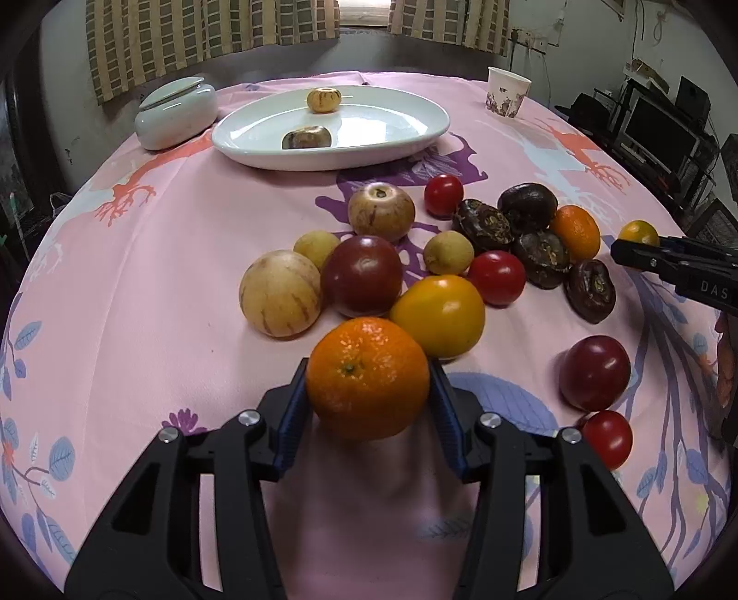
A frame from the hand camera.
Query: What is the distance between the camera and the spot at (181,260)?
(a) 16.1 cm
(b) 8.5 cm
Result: a
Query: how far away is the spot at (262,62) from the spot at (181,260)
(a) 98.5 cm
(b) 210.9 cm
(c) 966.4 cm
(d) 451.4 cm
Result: a
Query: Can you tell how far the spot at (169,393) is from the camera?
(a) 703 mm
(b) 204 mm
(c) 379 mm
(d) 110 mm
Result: d
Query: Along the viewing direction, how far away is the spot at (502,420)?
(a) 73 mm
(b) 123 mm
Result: a
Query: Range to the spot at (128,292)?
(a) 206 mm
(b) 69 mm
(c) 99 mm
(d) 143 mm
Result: d
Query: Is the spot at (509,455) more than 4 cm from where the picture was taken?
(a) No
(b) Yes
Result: b
